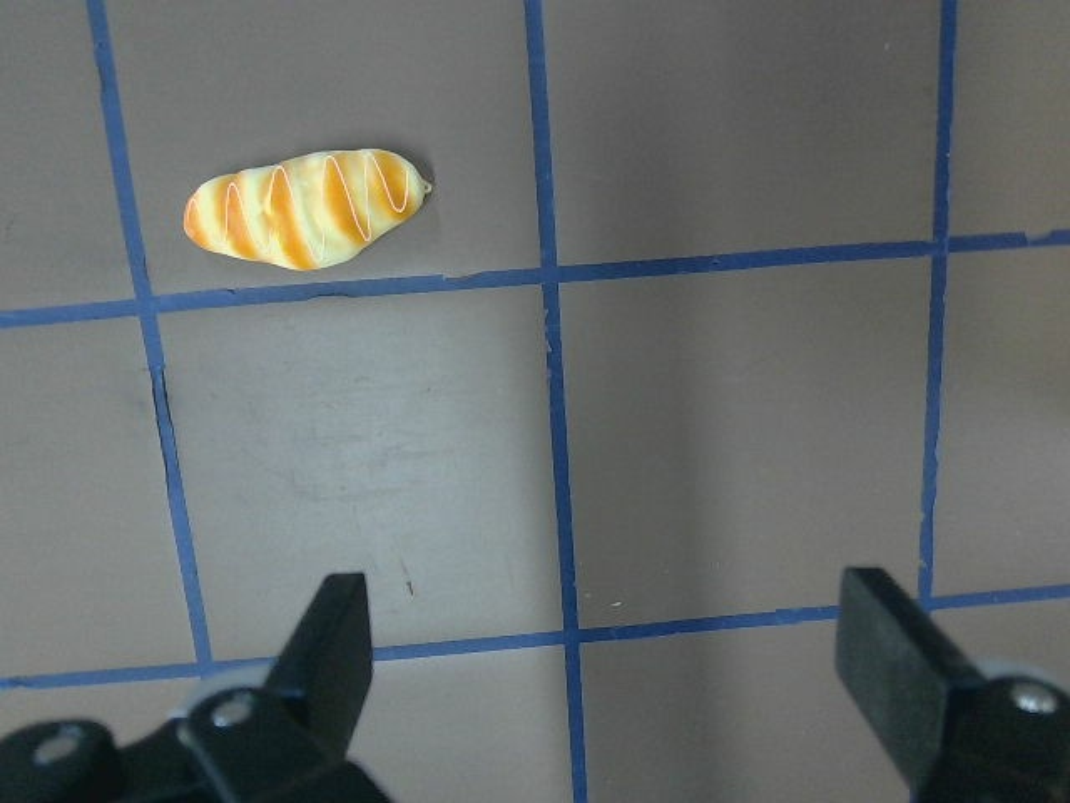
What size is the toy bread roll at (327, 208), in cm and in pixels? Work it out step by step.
Real span ≈ 13.6 cm
Endpoints: (192, 241), (429, 184)
Span in the image = √((429 - 192)² + (241 - 184)²) = 244 px
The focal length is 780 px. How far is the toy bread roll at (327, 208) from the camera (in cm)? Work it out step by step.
Depth = focal length × real span / span in the image = 780 × 13.6 / 244 = 43.5 cm
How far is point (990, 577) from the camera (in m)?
0.528
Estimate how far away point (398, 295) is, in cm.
46.8
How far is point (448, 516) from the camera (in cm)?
50.0
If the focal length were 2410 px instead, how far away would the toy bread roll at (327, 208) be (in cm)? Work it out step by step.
Depth = focal length × real span / span in the image = 2410 × 13.6 / 244 = 134.3 cm
